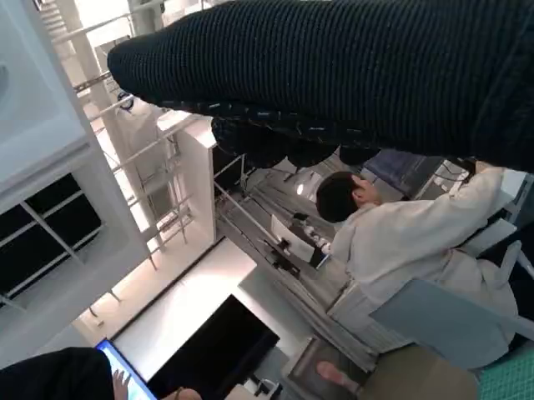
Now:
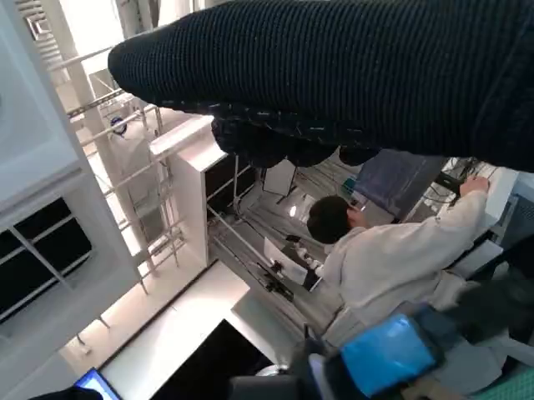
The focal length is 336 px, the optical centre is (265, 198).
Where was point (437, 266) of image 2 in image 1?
[450, 243]
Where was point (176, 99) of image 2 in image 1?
on the gripper
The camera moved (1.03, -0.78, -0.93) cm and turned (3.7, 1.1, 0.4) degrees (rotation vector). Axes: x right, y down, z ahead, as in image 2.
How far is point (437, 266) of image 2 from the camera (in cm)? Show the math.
Match in image 1: (450, 243)
Lens distortion: small
Without the rotation = (450, 243) rotated by (-3.7, -1.1, -0.4) degrees = (444, 263)
Shift in x = 444 - 437 = 7 px, too small to triangulate
Estimated depth ≈ 92.5 cm
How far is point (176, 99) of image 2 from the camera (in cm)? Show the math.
Match in image 1: it moves with the camera, so can't triangulate
Estimated depth ≈ 7.9 cm
